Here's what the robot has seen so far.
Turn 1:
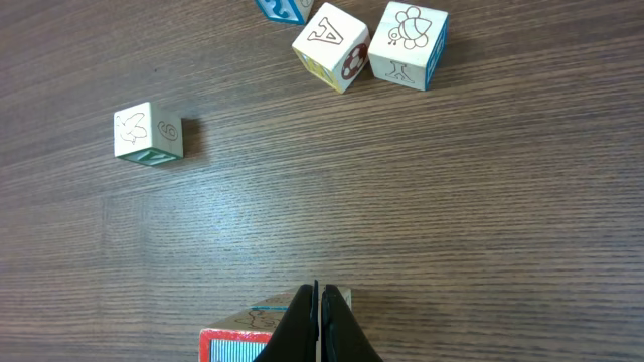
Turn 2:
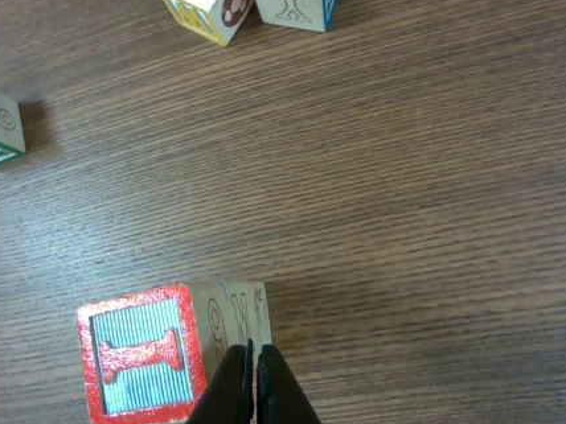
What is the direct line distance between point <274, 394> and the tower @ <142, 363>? 4.2 cm
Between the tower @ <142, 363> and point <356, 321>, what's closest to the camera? the tower @ <142, 363>
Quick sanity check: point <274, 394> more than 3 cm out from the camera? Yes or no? yes
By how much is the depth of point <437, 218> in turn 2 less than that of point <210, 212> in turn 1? 3.1 cm
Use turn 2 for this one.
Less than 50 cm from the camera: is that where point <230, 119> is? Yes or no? yes
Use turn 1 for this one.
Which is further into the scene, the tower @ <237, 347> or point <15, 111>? point <15, 111>
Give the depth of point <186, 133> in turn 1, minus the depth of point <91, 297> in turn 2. 3.0 cm
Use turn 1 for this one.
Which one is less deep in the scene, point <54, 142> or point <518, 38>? point <518, 38>
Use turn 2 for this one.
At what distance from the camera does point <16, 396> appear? 19.5 cm
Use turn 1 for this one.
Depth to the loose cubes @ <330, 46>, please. 17.1 cm
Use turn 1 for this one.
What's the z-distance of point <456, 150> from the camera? 17.4 cm
